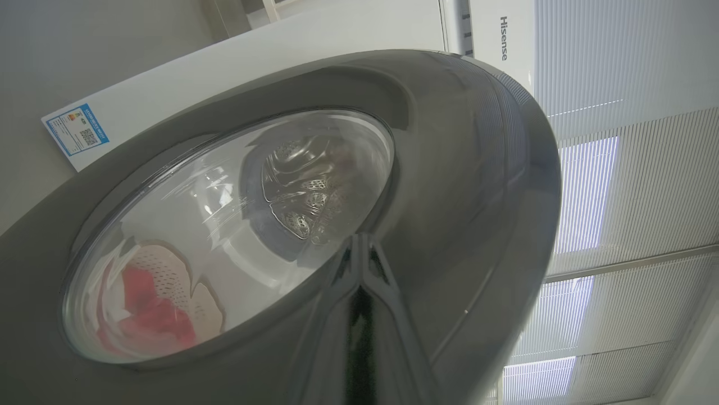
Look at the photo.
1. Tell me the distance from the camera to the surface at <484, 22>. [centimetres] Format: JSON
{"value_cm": 33.7}
